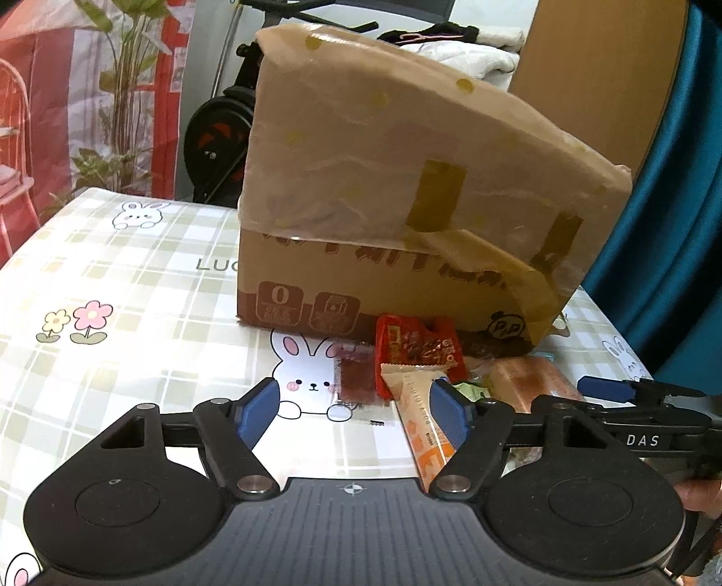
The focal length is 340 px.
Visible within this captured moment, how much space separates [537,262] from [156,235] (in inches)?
14.69

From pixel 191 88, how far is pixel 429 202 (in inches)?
52.82

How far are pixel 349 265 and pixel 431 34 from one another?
82.5 centimetres

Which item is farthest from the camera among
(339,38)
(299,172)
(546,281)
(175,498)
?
(546,281)

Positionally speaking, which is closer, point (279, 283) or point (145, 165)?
point (279, 283)

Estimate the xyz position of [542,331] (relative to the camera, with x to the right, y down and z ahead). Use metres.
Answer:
(0.170, 0.025, 0.266)

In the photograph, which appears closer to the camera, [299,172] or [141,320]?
[299,172]

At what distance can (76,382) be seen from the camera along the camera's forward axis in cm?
18.0

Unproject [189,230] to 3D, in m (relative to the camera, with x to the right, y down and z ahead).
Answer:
(-0.186, -0.084, 0.347)

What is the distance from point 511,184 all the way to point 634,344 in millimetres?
564

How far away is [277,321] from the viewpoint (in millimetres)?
257

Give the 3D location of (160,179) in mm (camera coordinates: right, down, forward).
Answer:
(-577, -375, 846)

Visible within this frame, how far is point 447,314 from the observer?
0.834 feet

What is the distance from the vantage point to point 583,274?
0.230 metres

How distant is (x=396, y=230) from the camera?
0.199m

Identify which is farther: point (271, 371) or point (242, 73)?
point (242, 73)

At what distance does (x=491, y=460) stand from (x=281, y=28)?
0.211 meters

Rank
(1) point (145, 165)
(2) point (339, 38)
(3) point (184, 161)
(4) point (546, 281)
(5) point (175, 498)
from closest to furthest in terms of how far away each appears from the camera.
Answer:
(5) point (175, 498) → (2) point (339, 38) → (4) point (546, 281) → (1) point (145, 165) → (3) point (184, 161)

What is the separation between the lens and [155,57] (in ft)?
1.885

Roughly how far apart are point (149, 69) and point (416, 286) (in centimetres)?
88.9

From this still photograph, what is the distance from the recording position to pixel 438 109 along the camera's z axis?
0.146m

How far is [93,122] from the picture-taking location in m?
0.528

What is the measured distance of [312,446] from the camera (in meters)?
0.207
